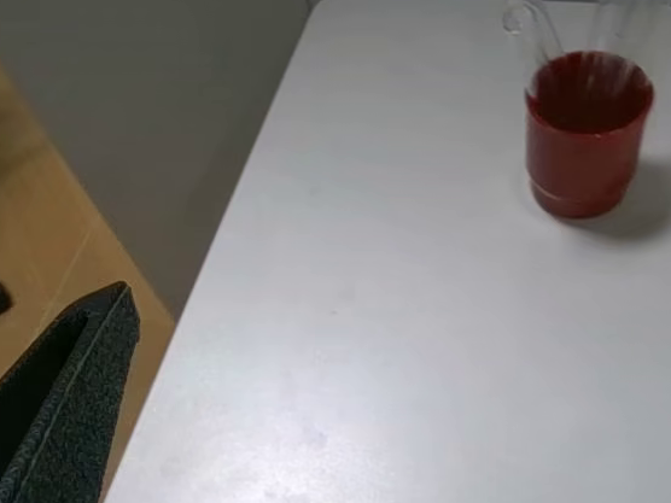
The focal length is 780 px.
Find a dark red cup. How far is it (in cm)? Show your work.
Pixel: (594, 93)
Endpoints: (560, 216), (601, 52)
Size in pixels = √((601 − 560)² + (216 − 52)²) = 169 px
Real size ≈ 11.3 cm
Distance = focal length × real size / size in pixels = 780 × 11.3 / 169 = 52.2 cm
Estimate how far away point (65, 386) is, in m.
0.097
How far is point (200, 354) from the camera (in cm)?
55.1
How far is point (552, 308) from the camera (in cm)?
53.3
